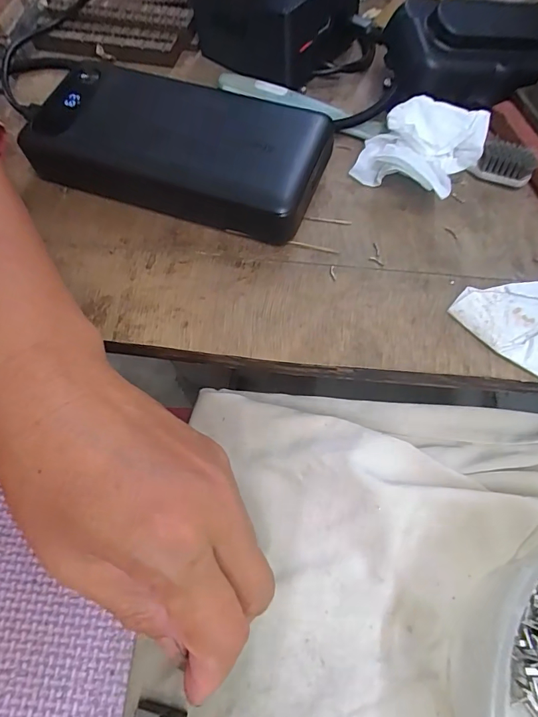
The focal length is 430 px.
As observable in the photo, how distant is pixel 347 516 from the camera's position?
0.601 feet

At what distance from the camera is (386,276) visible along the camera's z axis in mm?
213

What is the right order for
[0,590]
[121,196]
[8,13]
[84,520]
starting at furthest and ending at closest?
[8,13] > [121,196] > [0,590] > [84,520]

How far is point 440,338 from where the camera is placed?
0.198m

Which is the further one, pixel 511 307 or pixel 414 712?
pixel 511 307

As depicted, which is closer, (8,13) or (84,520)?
(84,520)

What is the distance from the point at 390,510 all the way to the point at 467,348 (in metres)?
0.081

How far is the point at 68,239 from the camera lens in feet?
0.749

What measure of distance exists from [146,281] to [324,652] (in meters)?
0.182

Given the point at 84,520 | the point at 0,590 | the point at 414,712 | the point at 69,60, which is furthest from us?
the point at 69,60

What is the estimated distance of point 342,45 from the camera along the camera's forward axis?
26.9 cm

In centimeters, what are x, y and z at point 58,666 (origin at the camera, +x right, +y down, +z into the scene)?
(-8.6, 12.6, 17.6)

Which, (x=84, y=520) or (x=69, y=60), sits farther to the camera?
(x=69, y=60)

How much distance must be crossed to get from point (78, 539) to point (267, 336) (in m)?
0.112

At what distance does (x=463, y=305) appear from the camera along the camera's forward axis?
19.8 cm

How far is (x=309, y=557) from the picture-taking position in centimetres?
18.4

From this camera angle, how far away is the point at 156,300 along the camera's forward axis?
0.212 meters

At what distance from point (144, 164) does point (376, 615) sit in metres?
0.229

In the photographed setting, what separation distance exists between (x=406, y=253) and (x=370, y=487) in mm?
116

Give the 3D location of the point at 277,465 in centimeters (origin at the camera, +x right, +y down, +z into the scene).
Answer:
(0.4, 5.0, 20.1)

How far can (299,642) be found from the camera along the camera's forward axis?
174 mm

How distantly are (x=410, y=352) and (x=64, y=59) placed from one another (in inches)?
11.43

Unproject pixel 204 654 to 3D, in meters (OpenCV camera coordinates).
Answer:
(-0.020, 0.090, 0.131)
